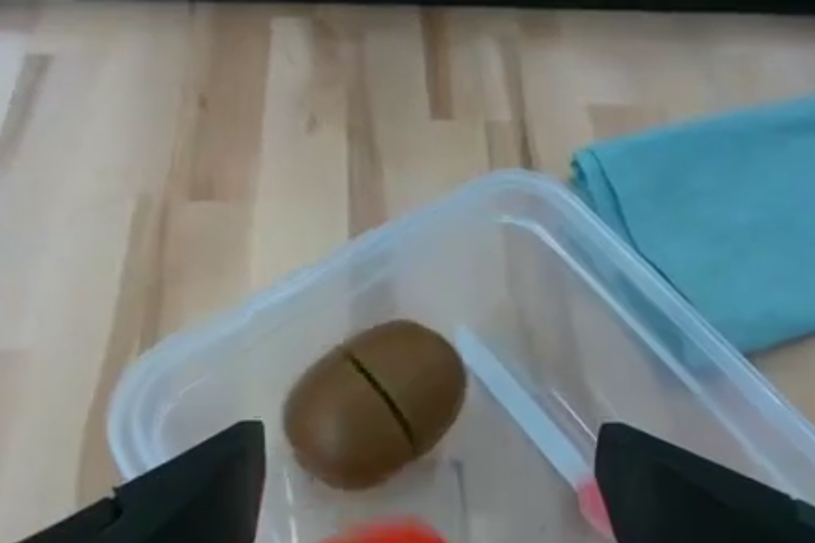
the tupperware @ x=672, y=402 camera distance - 10 in
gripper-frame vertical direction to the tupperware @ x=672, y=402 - Down
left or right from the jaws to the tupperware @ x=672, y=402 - Right
